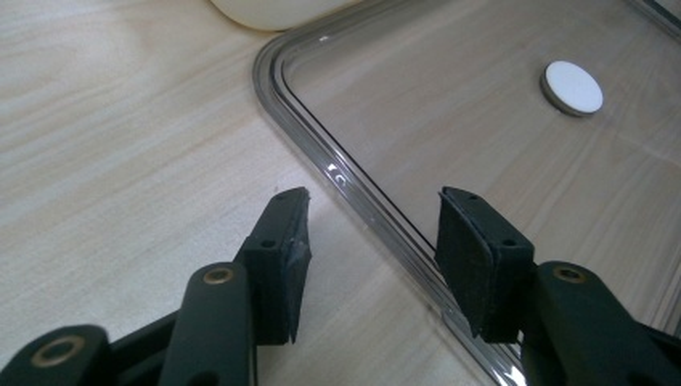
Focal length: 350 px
So how far away from us is the spot at pixel [378, 311] in this picture?
(A) 0.12 m
(B) 0.19 m
(C) 0.30 m
A
How far is the spot at pixel [265, 135] away from the spot at pixel [269, 97]? A rough figure will do.
0.02 m
Quick one: depth of the spot at pixel [158, 15]?
(A) 0.15 m
(B) 0.27 m
A
Would you say the spot at pixel [265, 135] sits under 0.3 m away from the camera?
(A) Yes
(B) No
A
Where along the depth axis is the spot at pixel [400, 23], counting from the camera?
(A) 0.30 m
(B) 0.19 m
B
Please identify which of the spot at pixel [171, 174] and the spot at pixel [269, 97] is nearest the camera.
(A) the spot at pixel [269, 97]
(B) the spot at pixel [171, 174]
B
The spot at pixel [378, 311] to the spot at pixel [400, 23], how far?
(A) 0.29 m
(B) 0.54 m
(C) 0.15 m
C
